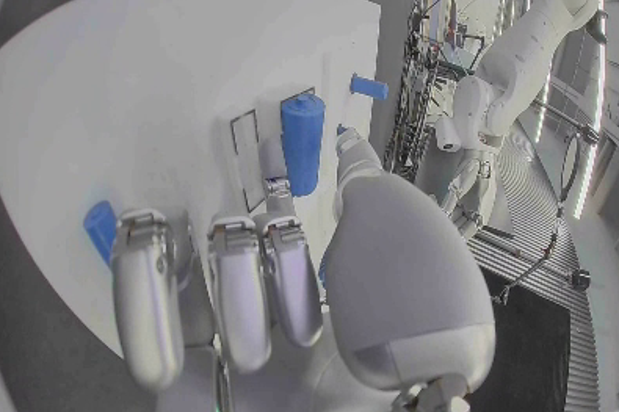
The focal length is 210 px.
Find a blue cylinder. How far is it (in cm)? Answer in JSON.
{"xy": [301, 116], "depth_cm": 13.3}
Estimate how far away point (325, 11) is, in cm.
16.6
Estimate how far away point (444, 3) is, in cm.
65.1
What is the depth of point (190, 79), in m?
0.086
